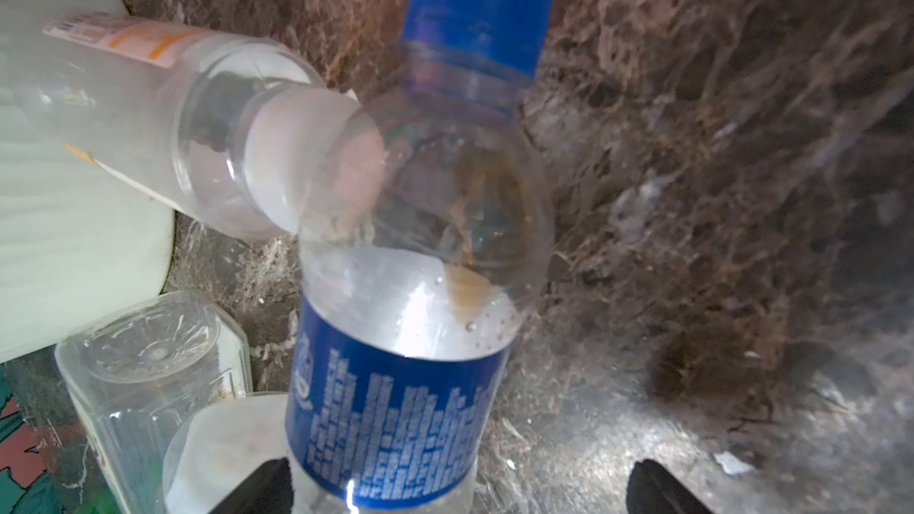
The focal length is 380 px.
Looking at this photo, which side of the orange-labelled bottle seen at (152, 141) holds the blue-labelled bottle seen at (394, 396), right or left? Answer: right
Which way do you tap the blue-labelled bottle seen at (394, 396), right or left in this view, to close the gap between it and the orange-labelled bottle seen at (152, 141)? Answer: left
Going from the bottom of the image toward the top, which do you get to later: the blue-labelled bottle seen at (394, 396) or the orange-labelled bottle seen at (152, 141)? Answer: the orange-labelled bottle
